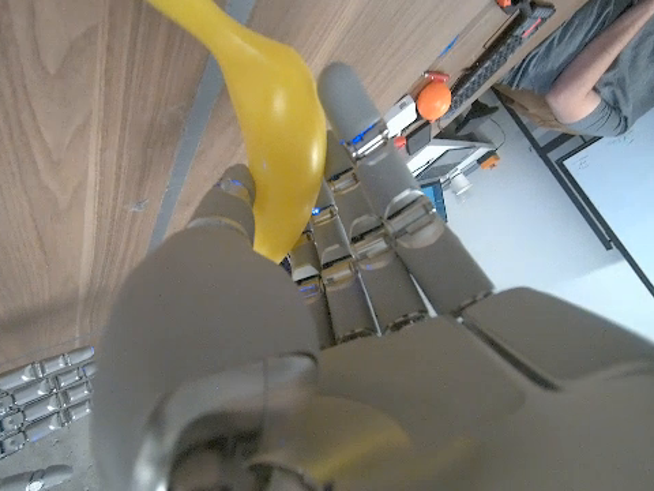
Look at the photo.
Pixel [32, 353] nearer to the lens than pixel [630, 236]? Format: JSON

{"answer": true}

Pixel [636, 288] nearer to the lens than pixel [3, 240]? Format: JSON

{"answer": false}

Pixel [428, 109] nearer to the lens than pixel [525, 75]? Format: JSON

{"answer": true}

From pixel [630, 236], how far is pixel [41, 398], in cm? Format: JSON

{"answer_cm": 203}

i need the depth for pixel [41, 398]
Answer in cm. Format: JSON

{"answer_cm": 32}

